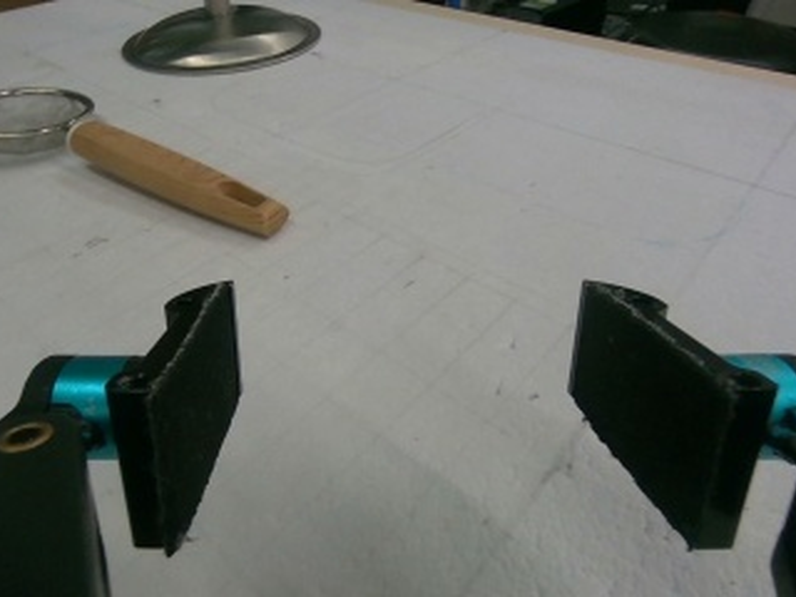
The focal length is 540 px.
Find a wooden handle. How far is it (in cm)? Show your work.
Location: (195, 187)
Opposite edges: (167, 201), (186, 158)
Span in pixels = sqrt((186 - 167)^2 + (201 - 158)^2) = 47 px
Physical span ≈ 2.0 cm
Distance = focal length * physical span / span in pixels = 540 * 2.0 / 47 = 23.0 cm
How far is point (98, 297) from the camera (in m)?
0.19
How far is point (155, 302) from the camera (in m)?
0.19
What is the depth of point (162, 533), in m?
0.07
